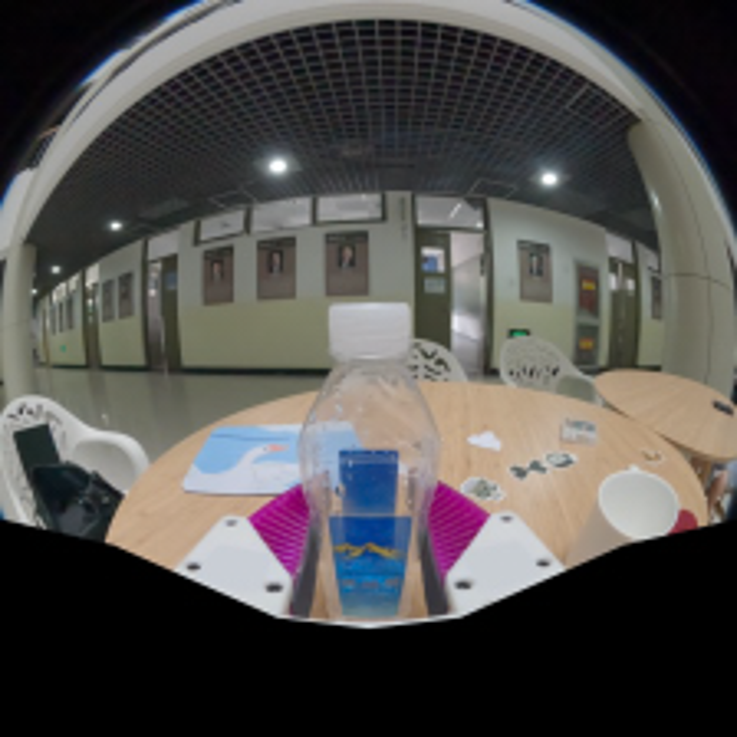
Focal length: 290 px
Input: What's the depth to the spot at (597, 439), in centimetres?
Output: It's about 38.6cm away.
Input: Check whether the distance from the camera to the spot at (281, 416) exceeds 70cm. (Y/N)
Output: N
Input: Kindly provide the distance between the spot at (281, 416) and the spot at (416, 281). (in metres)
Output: My estimate is 3.674m.
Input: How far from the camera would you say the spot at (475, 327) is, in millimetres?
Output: Around 4062mm.
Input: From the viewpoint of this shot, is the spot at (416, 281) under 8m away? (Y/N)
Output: Y
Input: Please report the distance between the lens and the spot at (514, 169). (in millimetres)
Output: Looks like 2293mm.
